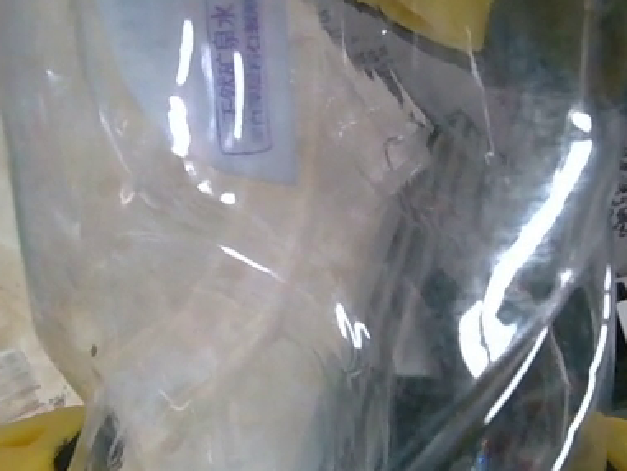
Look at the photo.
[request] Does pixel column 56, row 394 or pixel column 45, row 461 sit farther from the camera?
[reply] Comparing pixel column 56, row 394 with pixel column 45, row 461, the object at greater depth is pixel column 56, row 394.
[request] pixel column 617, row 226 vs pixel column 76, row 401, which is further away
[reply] Comparing pixel column 76, row 401 and pixel column 617, row 226, the more distant object is pixel column 617, row 226.
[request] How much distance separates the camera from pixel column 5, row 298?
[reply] The camera is separated from pixel column 5, row 298 by 30.5 cm.
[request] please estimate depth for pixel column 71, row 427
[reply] The depth at pixel column 71, row 427 is 8.3 cm.
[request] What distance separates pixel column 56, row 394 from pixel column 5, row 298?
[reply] The direct distance between pixel column 56, row 394 and pixel column 5, row 298 works out to 5.0 cm.
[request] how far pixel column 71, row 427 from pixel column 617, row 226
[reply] The distance of pixel column 71, row 427 from pixel column 617, row 226 is about 71.1 cm.
